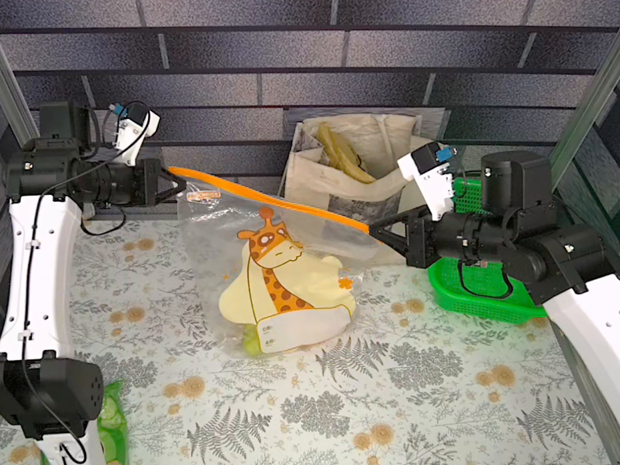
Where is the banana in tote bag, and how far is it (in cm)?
(341, 154), 96.5 cm
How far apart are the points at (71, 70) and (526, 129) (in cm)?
98.3
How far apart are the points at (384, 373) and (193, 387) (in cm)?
37.7
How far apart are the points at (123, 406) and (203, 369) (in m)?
0.164
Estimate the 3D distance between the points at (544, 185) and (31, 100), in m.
0.977
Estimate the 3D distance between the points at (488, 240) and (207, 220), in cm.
43.5
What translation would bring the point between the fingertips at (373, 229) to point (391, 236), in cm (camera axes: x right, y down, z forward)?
2.3, 1.1, -1.1
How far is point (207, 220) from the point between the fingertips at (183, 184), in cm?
7.3
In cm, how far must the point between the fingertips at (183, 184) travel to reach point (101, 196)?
15.2
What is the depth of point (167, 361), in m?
0.984
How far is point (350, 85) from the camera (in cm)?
101.2
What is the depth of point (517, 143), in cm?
111.1
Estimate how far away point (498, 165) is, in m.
0.518
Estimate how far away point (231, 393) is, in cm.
93.7
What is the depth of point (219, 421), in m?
0.902
